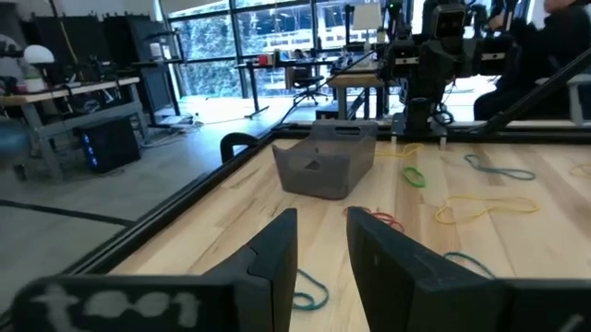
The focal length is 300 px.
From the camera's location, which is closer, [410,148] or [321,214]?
[321,214]

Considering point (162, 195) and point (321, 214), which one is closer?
point (321, 214)

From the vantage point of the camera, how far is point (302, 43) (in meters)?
4.412

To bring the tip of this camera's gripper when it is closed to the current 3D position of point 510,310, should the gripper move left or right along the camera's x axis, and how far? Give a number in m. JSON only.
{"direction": "right", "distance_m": 0.017}

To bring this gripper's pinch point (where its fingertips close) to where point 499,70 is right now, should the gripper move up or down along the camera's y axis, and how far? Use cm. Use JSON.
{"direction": "up", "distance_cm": 18.2}

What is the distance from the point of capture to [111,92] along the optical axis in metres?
3.434

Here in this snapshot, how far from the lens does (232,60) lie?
4779 mm

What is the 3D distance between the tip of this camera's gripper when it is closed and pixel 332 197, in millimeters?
376

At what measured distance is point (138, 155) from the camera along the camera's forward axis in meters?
3.299

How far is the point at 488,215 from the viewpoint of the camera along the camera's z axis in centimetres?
40.6

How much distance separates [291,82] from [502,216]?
434.2 cm

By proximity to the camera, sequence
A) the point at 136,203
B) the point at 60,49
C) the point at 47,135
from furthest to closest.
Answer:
the point at 60,49, the point at 47,135, the point at 136,203

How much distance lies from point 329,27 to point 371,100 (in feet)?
6.636

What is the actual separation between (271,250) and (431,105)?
2.235ft

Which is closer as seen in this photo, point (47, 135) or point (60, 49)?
point (47, 135)

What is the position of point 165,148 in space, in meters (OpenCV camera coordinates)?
(-1.578, -0.239, 3.575)

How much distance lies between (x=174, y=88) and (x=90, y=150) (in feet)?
7.885

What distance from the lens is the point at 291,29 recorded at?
14.360 feet

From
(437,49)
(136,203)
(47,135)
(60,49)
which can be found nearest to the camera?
(437,49)

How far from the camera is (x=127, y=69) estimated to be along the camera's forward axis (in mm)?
3743

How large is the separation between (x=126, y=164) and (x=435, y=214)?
3.442m

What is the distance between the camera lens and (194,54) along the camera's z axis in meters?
4.901

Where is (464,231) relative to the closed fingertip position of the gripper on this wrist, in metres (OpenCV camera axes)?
(0.202, 0.061, 0.267)

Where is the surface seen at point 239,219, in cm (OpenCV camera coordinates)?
(-8.7, 7.7, 45.1)

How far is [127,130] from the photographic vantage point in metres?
3.170

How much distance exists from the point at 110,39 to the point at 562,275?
16.251 feet

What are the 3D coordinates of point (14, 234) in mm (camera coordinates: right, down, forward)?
(-1994, 465, 2085)
